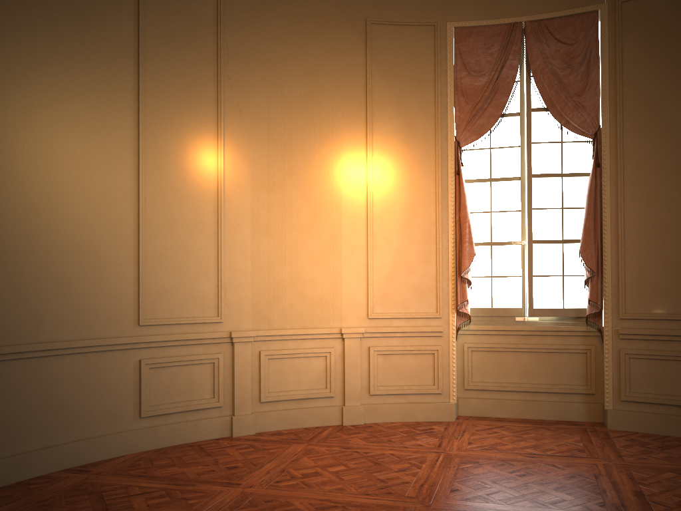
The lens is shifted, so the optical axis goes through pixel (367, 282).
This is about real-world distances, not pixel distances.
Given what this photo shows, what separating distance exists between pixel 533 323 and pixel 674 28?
2.78 metres

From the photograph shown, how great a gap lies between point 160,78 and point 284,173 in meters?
1.26

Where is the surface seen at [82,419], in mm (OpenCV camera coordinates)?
(-2046, 982, 4235)

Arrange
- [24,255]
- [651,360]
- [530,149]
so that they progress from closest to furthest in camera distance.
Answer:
[24,255] → [651,360] → [530,149]

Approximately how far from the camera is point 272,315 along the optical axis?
5.23 m

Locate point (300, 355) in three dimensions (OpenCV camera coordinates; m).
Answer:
(-0.61, 0.66, 5.31)

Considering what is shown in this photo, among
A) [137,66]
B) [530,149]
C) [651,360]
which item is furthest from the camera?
[530,149]

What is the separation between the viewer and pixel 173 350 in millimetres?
4755

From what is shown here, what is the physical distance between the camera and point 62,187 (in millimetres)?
4139

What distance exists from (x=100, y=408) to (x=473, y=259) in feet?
10.9

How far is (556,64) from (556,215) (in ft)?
4.55

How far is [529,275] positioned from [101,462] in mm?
3903

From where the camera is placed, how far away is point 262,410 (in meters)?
5.18

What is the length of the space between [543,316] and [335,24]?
3332mm

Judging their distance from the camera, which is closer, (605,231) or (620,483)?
(620,483)

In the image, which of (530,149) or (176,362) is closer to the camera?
(176,362)

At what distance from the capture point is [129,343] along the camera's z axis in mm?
4484

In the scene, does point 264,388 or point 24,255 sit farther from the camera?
point 264,388

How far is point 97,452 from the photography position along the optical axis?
169 inches

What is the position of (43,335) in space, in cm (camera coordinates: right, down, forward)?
(-221, 36, 402)

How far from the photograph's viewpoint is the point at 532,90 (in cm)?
556

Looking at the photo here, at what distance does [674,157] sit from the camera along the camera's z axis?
495cm

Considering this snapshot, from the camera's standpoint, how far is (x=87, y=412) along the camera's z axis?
426 cm
